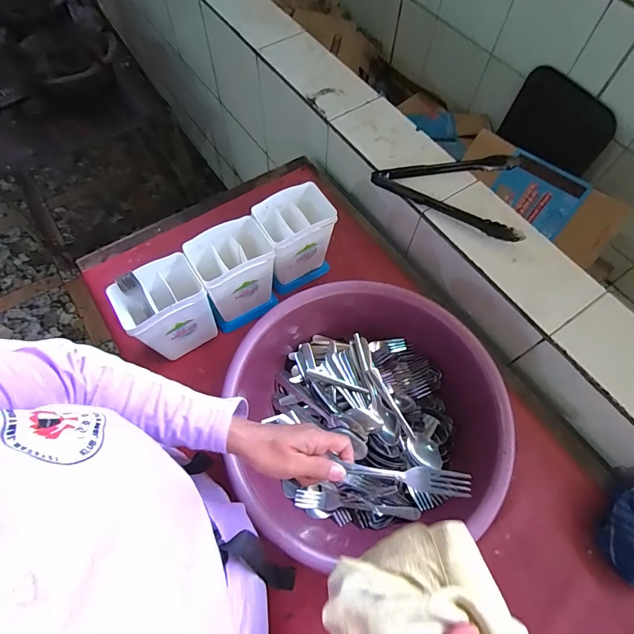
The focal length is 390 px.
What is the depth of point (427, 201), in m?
0.724
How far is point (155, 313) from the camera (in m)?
0.583
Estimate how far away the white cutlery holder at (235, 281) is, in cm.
66.4
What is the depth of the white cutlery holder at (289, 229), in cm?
70.4
